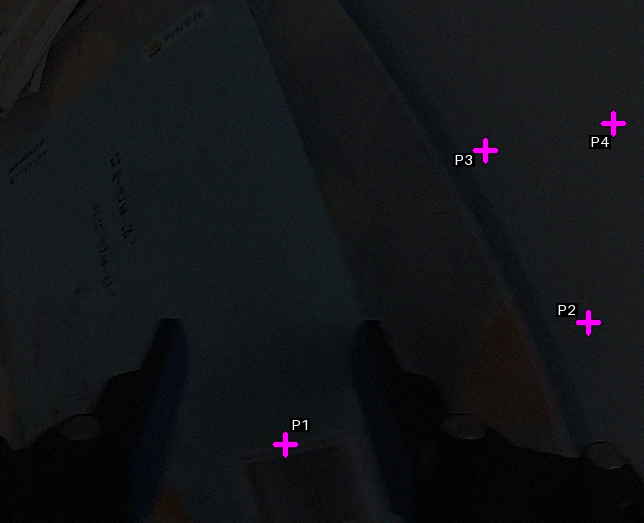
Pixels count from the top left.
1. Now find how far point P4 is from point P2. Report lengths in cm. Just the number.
5.8
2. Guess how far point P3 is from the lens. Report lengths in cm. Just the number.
13.8
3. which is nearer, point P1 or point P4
point P4
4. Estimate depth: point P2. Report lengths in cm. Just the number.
12.3
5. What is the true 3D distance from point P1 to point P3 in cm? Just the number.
10.9
